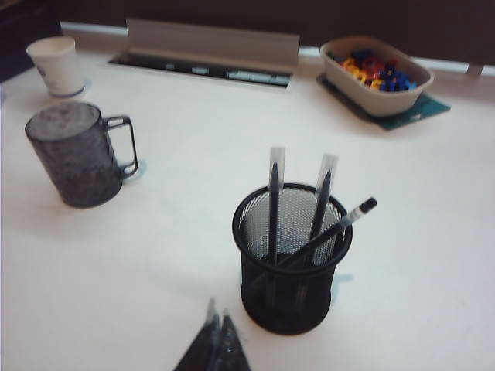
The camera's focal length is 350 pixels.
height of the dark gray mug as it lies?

9.8cm

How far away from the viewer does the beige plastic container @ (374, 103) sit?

50.6cm

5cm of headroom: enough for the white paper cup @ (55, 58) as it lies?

no

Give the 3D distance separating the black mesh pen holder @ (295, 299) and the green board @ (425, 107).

43.4cm

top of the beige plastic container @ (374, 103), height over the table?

6.2cm

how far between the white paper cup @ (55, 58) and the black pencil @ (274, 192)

45.2cm

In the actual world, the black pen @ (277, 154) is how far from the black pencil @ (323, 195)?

20.5cm

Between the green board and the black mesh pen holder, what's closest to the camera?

the black mesh pen holder

